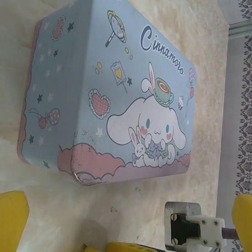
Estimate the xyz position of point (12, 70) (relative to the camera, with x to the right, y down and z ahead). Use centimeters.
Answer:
(-8.7, -4.3, 15.9)

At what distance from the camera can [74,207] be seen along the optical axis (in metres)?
0.209

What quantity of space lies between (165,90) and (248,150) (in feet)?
1.965

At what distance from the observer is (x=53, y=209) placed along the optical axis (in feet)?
0.623

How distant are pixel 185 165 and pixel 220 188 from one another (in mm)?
531

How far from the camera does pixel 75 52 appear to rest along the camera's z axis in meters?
0.128

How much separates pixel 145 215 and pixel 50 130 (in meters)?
0.236

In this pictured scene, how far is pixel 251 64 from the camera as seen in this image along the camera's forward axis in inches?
27.23

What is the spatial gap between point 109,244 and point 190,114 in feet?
0.604

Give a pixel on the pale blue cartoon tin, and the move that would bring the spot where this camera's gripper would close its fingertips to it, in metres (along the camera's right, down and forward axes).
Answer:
(111, 89), offset (-0.012, -0.059, 0.043)

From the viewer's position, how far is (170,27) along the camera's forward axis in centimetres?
35.7

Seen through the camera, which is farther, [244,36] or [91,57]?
[244,36]

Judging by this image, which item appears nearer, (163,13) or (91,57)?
(91,57)

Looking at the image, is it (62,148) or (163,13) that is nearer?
(62,148)

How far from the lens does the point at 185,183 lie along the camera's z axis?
427mm

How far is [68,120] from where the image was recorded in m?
0.122

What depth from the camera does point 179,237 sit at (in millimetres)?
174

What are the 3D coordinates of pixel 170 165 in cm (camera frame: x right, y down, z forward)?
(4.5, 4.0, 20.8)
